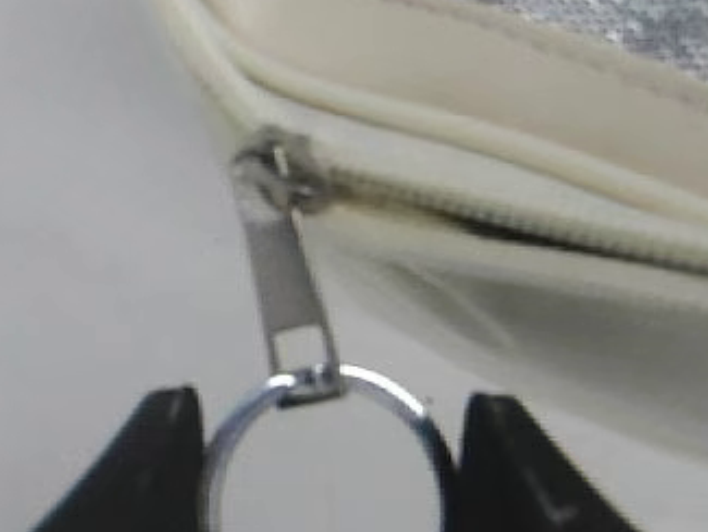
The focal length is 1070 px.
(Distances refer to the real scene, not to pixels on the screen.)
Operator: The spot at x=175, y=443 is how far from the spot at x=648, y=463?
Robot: Approx. 15.9 cm
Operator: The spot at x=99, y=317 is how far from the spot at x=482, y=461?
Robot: Approx. 19.0 cm
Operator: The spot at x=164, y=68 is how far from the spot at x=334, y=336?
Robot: Approx. 9.4 cm
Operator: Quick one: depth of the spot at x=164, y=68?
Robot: Approx. 29.6 cm
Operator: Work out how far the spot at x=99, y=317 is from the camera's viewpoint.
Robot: Approx. 27.8 cm
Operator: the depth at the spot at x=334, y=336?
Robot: Approx. 26.0 cm
